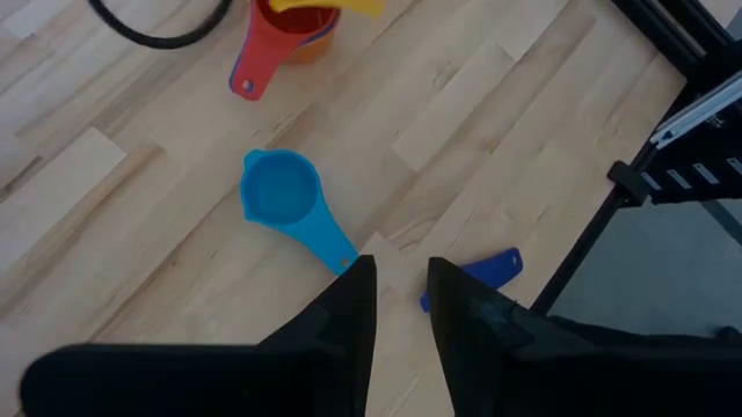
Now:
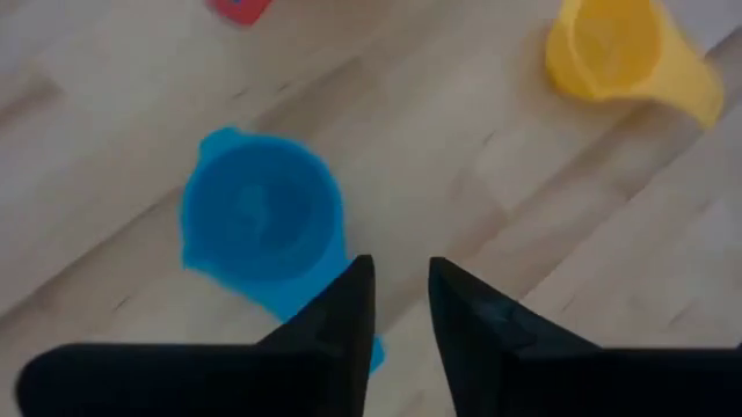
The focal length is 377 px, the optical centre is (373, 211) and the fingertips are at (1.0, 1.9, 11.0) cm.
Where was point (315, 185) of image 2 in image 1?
[306, 172]
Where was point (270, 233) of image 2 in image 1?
[286, 200]
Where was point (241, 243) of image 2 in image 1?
[272, 208]
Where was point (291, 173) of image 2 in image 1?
[291, 167]
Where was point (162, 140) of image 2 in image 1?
[220, 164]
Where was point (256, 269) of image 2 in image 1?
[282, 218]
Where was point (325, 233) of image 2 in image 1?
[313, 197]
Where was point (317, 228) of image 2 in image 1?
[309, 195]
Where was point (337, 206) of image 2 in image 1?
[318, 182]
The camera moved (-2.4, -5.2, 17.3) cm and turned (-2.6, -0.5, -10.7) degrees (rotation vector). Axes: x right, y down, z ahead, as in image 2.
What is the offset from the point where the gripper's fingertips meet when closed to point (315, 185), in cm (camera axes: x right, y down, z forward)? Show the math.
Match in image 1: (306, 172)
Lens distortion: small
Corrected for the turn = (306, 172) rotated by (2.6, 0.5, 10.7) degrees = (319, 143)
Parallax in y = 143 - 185 = -42 px
Pixels from centre = 143 - 211 = -68 px
Depth = (focal length * move down - pixels from centre * move ahead) / parallax = (377 * (-5.2) - (-68) * 17.3) / (-42) = (-1960.4 - (-1176.4)) / (-42) = -784 / (-42) = 18.7 cm
Right of the camera = (x - centre x) * depth / focal length = (315 - 373) * 18.7 / 377 = -2.9 cm
Down from the camera = (y - centre y) * depth / focal length = (185 - 211) * 18.7 / 377 = -1.3 cm
From the fingertips = (right, down, depth) - fingertips = (-2.9, -1.3, 18.7) - (1.0, 1.9, 11.0) = (-3.9, -3.2, 7.7) cm
Would closing now pinch that exact spot? no
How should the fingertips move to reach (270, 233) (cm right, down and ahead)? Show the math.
Match in image 1: (286, 200)
Lens distortion: small
Corrected for the turn = (286, 200) rotated by (2.6, 0.5, 10.7) degrees = (294, 167)
Parallax in y = 167 - 233 = -66 px
Pixels from centre = 167 - 211 = -44 px
Depth = (focal length * move down - pixels from centre * move ahead) / parallax = (377 * (-5.2) - (-44) * 17.3) / (-66) = (-1960.4 - (-761.2)) / (-66) = -1199.2 / (-66) = 18.2 cm
Right of the camera = (x - centre x) * depth / focal length = (270 - 373) * 18.2 / 377 = -5.0 cm
Down from the camera = (y - centre y) * depth / focal length = (233 - 211) * 18.2 / 377 = 1.1 cm
From the fingertips = (right, down, depth) - fingertips = (-5.0, 1.1, 18.2) - (1.0, 1.9, 11.0) = (-6.0, -0.8, 7.2) cm
Would closing now pinch that exact spot? no
